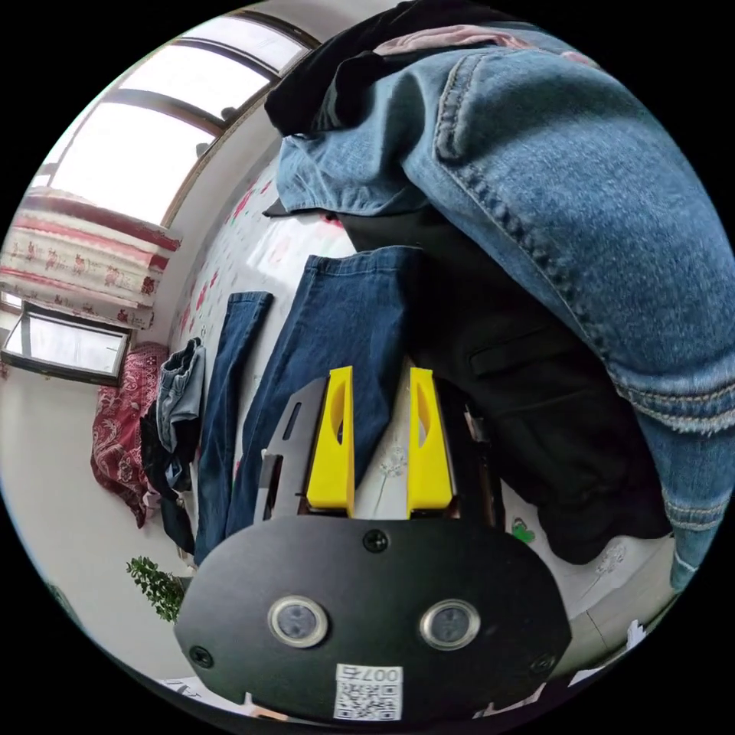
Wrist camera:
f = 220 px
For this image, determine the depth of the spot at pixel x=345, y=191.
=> 0.241 metres
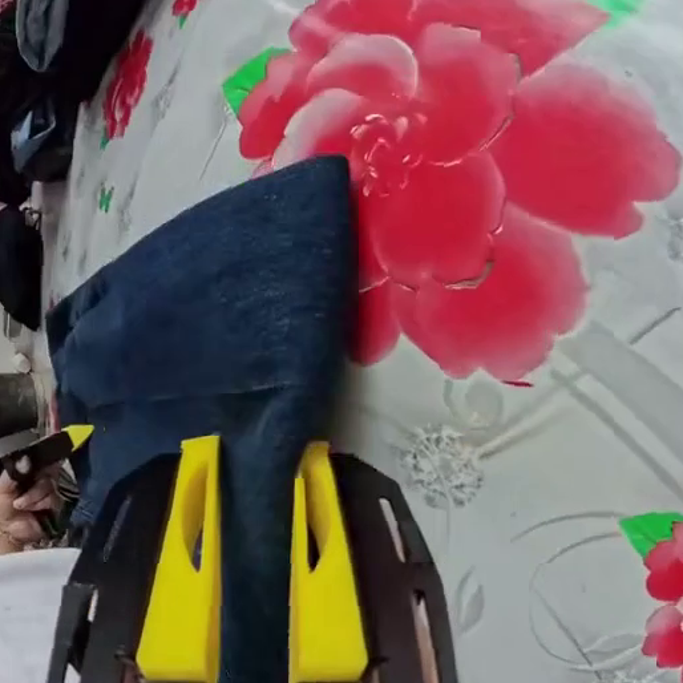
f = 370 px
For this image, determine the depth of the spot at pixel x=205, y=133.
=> 0.276 metres
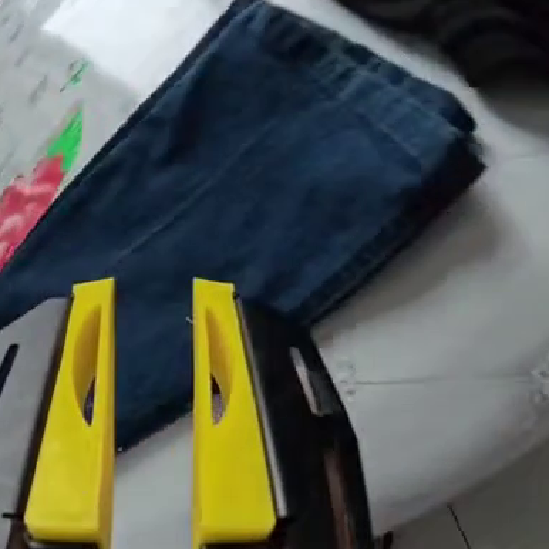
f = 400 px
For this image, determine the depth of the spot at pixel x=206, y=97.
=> 0.307 metres
